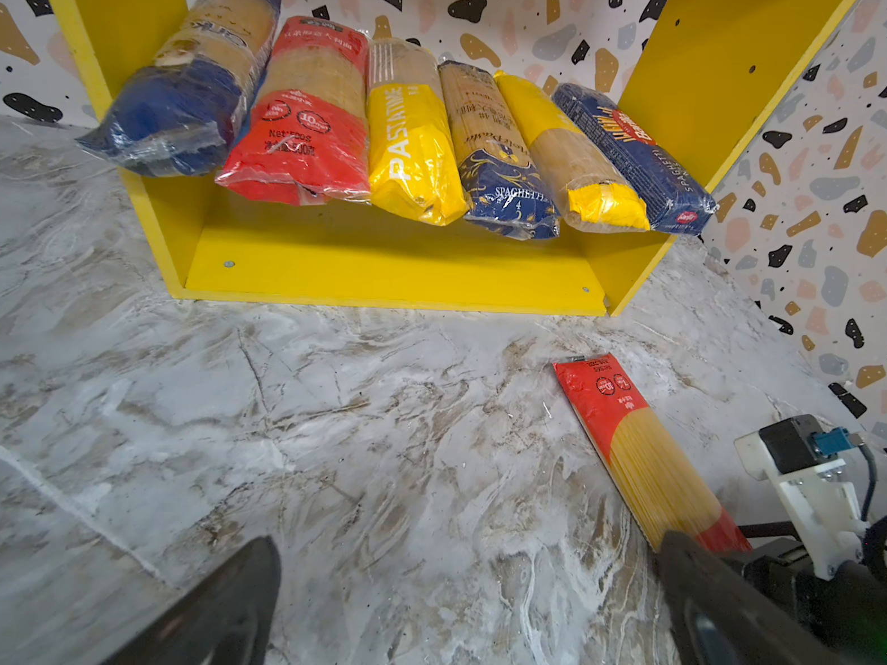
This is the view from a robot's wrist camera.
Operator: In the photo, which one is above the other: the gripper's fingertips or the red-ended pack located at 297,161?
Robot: the red-ended pack located at 297,161
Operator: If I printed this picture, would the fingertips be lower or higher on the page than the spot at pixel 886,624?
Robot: higher
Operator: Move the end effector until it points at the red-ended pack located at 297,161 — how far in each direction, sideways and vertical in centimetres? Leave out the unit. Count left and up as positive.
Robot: [+10.6, +7.8]
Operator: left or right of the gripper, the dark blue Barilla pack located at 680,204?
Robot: right
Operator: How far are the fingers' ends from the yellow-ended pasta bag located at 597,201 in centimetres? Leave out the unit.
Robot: 30.2
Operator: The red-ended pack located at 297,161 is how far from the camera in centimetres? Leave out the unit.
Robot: 23.6
